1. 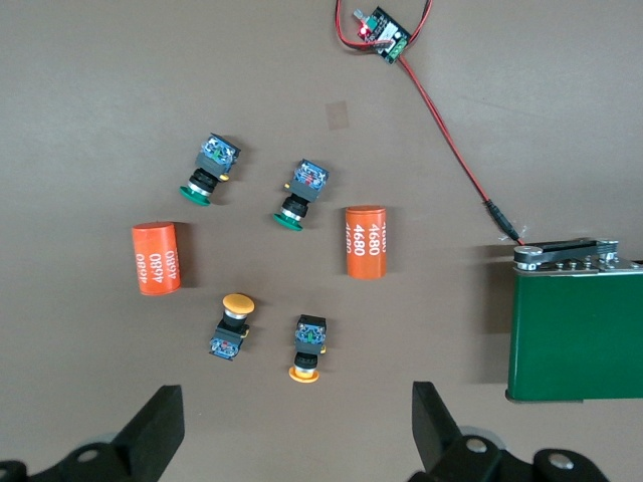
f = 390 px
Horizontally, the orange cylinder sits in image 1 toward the left.
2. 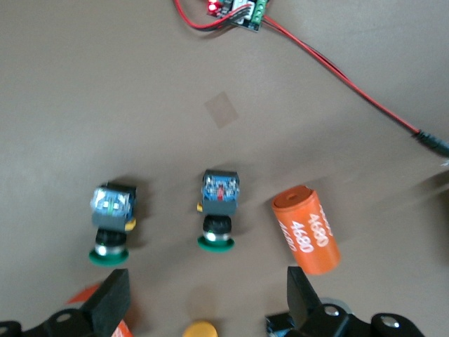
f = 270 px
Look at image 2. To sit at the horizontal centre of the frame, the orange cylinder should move left.
